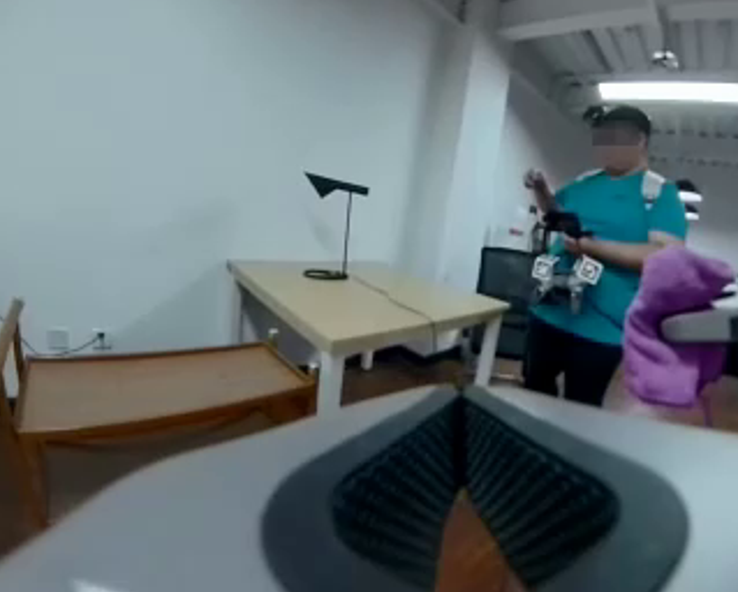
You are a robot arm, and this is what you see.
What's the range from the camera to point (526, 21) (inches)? 70.8 inches, roughly.
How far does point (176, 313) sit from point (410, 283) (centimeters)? Somewhere around 107.5 centimeters.
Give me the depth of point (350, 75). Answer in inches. It's about 66.6 inches away.
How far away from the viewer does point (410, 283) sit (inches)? Its depth is about 64.5 inches.
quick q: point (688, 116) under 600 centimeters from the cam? Yes
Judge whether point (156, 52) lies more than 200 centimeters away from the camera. No
